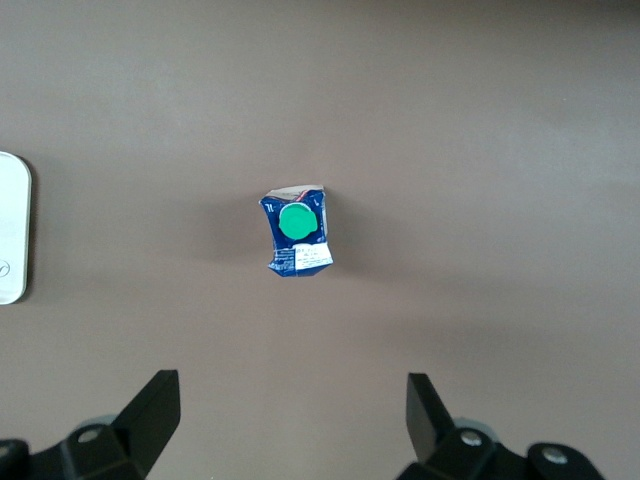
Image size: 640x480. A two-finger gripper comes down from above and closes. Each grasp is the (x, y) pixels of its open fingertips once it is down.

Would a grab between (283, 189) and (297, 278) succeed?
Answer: Yes

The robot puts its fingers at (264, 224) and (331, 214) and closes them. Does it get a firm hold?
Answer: Yes

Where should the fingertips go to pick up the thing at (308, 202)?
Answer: [[264, 237], [337, 227]]

